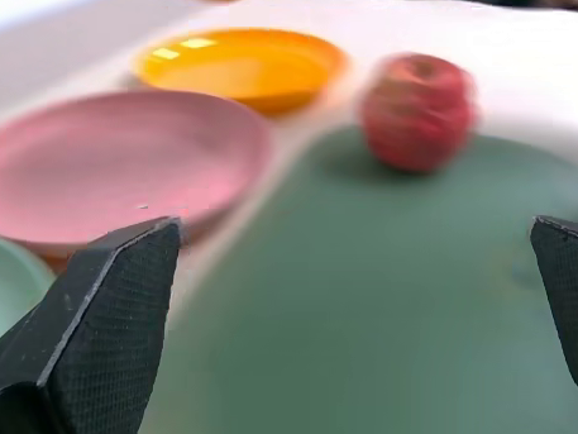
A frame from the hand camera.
Input: What distance is the surface at x=258, y=156 from the camera at? Roughly is fine.
Output: Roughly 32 cm.
Input: Give me the range from the camera to the surface at x=286, y=77. Roughly is fine.
Output: Maybe 48 cm.
Input: The surface at x=173, y=186 is how far from the camera? Roughly is fine.
Output: The depth is 32 cm.
Input: Would the surface at x=52, y=222 be farther from the viewpoint than the surface at x=79, y=403? True or false?
Output: True
Input: How far does the surface at x=52, y=222 sit from the surface at x=380, y=99? Roughly is fine.
Output: Estimated: 20 cm.
Input: Please estimate how far the surface at x=286, y=77 lies from the surface at x=173, y=186. Roughly is fine.
Output: 21 cm or so.
Input: i need the depth for the surface at x=439, y=149
Roughly is fine.
Output: The surface at x=439, y=149 sits about 30 cm away.
Input: Determine whether the surface at x=380, y=99 is positioned at a distance of less than 60 cm from the camera. True or false?
Output: True
